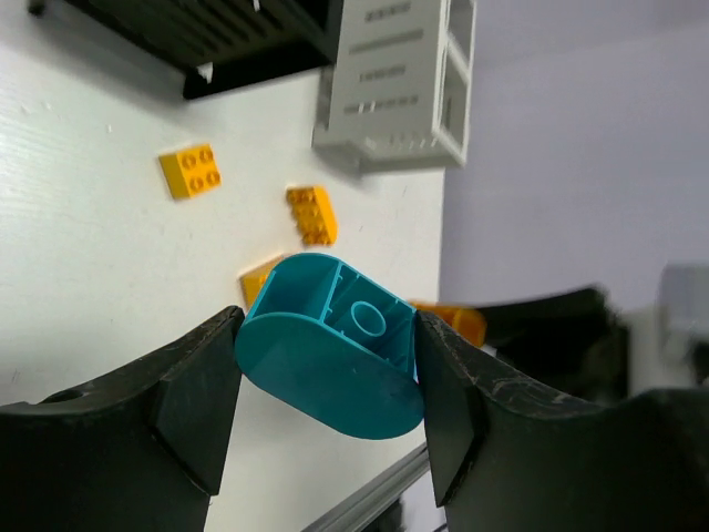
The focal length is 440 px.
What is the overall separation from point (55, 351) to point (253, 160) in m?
0.211

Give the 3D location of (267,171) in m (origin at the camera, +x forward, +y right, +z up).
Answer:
(0.393, -0.071, 0.089)

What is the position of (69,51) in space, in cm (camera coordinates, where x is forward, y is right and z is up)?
(24.8, -16.0, 12.6)

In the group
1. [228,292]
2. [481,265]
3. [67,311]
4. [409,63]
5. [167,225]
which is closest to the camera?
[67,311]

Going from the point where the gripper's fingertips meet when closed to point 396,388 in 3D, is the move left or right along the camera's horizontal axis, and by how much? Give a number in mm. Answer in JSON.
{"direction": "right", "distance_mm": 20}

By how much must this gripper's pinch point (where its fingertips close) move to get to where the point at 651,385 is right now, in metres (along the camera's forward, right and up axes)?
(0.078, 0.167, -0.044)

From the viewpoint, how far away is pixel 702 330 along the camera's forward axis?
19.9 cm

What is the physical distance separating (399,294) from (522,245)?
0.908ft

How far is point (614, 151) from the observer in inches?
27.69

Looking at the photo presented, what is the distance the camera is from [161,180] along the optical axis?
302mm

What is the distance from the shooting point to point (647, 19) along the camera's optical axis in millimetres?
659

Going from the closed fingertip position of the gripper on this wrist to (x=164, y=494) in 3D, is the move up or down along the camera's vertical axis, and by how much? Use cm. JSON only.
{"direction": "down", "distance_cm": 2.8}

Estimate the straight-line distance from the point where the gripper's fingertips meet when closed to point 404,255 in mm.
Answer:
515

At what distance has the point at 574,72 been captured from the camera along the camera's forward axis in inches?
29.13

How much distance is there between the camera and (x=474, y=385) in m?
0.083

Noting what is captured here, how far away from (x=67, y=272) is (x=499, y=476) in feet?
0.864

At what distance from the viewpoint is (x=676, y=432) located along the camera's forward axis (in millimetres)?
37

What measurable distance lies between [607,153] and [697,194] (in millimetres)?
140

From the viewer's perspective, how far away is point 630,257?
26.88 inches

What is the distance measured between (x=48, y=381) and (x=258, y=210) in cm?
20.5

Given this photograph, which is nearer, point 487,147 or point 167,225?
point 167,225

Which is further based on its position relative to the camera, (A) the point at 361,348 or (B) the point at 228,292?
(B) the point at 228,292

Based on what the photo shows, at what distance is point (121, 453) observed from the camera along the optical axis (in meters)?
0.069

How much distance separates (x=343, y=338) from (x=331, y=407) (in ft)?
0.098

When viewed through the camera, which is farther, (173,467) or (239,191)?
(239,191)

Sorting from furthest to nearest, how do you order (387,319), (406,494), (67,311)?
(406,494) > (67,311) > (387,319)

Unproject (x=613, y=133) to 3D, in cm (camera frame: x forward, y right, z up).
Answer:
(70.5, 43.7, 22.4)
